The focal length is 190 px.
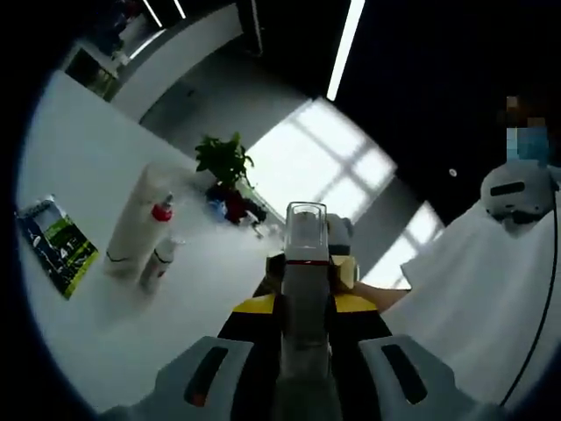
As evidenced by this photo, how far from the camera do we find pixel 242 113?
7.579 ft

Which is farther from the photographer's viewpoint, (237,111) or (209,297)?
(237,111)

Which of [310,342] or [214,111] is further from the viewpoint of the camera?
[214,111]

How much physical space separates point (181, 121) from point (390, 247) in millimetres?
3639

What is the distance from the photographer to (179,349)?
174 millimetres

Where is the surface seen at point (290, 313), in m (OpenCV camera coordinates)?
(-0.005, 0.059, 0.102)

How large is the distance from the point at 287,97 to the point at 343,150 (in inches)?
45.99

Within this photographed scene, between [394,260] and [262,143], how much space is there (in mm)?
2457

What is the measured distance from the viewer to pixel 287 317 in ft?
0.33

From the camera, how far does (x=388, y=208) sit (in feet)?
7.69

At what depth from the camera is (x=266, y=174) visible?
2375 millimetres

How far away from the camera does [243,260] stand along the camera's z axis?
0.69m

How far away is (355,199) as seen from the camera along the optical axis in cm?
241.3

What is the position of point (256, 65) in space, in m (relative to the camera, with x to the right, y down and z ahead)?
(-0.715, -2.558, 2.320)

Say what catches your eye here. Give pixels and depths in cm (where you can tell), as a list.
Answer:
- white tube (140,219): 17.9 cm
- small red-capped bottle (161,212): 21.5 cm
- white table (79,140)

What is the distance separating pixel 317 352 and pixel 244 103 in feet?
9.67

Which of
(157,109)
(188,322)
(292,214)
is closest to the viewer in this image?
(292,214)

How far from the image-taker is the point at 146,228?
7.95 inches
